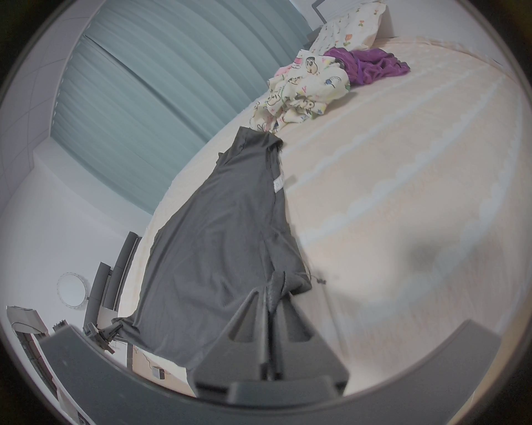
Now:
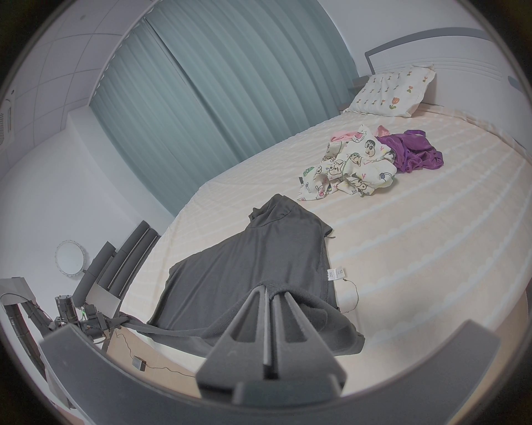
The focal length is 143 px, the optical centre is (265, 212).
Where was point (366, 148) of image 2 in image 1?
[307, 68]
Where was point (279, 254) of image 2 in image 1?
[221, 211]
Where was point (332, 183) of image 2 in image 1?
[278, 118]
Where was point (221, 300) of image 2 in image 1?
[172, 282]
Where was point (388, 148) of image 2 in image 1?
[332, 58]
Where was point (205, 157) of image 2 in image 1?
[172, 150]
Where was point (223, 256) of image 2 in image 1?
[177, 235]
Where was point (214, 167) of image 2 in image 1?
[183, 158]
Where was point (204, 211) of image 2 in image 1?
[172, 200]
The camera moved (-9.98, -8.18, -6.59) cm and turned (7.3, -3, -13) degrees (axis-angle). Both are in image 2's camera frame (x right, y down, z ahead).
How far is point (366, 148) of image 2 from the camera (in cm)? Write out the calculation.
Same point in image 1: (307, 68)
Lens distortion: too large to triangulate
Estimated depth ~ 31.2 cm
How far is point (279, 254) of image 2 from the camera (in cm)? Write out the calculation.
Same point in image 1: (221, 211)
Lens distortion: small
Without the rotation = (221, 211) rotated by (-7.3, 3, 13) degrees = (228, 220)
Parallax in x = 228 - 279 = -51 px
Pixels from centre = 228 - 265 = -37 px
Depth = (focal length * move right - pixels from centre * move ahead) / parallax = (143 * (-9.98) - (-37) * (-6.59)) / (-51) = (-1427.14 - 243.83) / (-51) = -1670.97 / (-51) = 32.8 cm
